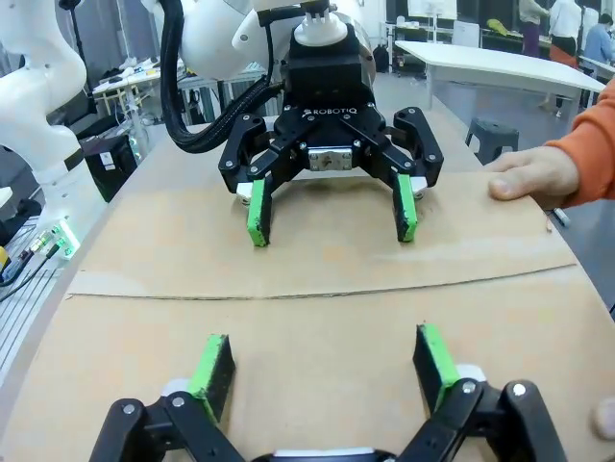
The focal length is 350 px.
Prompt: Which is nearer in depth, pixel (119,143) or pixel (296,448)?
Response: pixel (296,448)

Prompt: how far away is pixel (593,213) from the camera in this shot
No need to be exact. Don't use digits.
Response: one thousand seven hundred six millimetres

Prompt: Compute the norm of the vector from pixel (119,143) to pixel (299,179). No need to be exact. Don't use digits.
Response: one thousand eight hundred eleven millimetres

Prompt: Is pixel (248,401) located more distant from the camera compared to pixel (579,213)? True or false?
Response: false

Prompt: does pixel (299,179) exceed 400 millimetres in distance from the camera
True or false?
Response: false

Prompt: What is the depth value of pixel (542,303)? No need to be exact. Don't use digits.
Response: one hundred fifty millimetres

